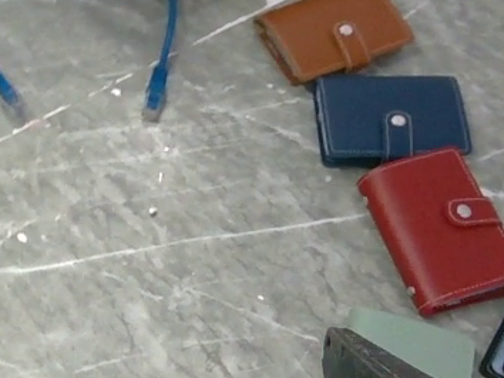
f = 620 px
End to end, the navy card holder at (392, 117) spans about 10.7 cm.
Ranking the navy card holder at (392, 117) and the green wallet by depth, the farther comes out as the navy card holder.
